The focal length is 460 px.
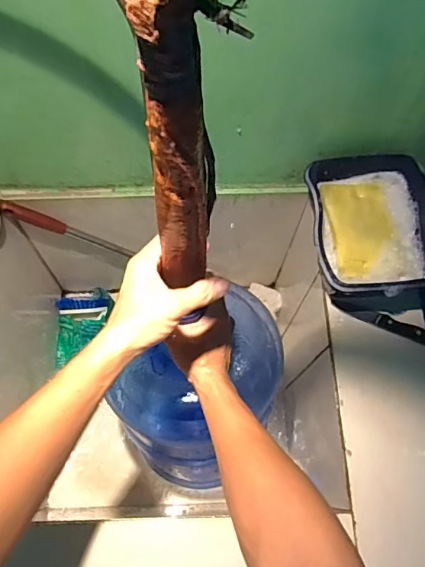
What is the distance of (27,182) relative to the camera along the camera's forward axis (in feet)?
2.335

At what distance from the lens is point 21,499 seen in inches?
12.58

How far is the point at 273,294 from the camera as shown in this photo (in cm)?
99.6

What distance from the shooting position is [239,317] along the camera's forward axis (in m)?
0.613

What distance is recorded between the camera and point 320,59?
552mm

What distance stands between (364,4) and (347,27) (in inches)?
1.03

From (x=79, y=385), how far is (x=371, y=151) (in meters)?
0.553

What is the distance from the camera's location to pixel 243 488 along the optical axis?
0.396 m

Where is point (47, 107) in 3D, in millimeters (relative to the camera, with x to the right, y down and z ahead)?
(-211, -222, 599)

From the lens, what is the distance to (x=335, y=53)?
0.547 metres

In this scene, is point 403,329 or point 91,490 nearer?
point 403,329

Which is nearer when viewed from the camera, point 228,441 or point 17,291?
point 228,441

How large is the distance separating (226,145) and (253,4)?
0.654 feet

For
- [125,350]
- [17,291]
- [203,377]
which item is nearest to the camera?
[125,350]

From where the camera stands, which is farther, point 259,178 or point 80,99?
point 259,178

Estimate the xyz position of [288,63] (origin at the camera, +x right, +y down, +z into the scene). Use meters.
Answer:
(0.086, -0.249, 0.550)

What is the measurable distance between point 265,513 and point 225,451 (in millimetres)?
77

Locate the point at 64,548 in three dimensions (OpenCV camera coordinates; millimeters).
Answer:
(-187, 334, 541)

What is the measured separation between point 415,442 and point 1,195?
70.8 cm

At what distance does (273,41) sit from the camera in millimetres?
522

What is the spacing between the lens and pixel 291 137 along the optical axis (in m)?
0.663

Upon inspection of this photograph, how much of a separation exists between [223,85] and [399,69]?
8.13 inches

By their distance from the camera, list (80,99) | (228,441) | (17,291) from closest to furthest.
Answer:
(228,441) < (80,99) < (17,291)
